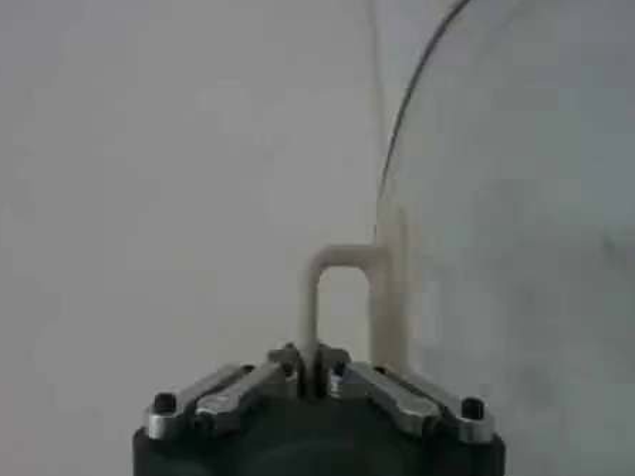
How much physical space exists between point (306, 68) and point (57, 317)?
0.33 meters

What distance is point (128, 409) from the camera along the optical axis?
426mm

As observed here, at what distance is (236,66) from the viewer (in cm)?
44.4

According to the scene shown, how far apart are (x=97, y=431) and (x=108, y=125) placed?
0.29m

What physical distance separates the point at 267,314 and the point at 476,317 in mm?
201

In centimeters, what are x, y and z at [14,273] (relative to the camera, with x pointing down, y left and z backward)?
(3.3, 28.3, -41.6)

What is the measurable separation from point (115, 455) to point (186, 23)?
1.360ft

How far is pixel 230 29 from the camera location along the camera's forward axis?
0.44 m

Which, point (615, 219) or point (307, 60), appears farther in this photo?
point (307, 60)

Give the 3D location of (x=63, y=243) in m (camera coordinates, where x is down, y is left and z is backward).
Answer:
(0.005, 0.239, -0.421)

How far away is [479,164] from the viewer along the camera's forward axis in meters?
0.29

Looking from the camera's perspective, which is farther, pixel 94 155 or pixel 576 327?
pixel 94 155

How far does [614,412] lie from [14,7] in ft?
1.80

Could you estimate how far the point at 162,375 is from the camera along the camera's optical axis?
16.95 inches

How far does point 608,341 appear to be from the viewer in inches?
8.12

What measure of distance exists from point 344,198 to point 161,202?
17.5cm

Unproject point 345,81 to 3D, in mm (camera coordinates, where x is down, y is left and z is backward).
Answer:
(-152, -27, -458)

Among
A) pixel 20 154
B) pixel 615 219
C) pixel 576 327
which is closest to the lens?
pixel 615 219

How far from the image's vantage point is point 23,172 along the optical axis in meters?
0.42

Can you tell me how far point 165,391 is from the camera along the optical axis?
43.0cm

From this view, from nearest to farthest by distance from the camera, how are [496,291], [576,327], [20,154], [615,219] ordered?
[615,219] < [576,327] < [496,291] < [20,154]

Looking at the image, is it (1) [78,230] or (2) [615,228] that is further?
(1) [78,230]

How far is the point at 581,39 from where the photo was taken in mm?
199
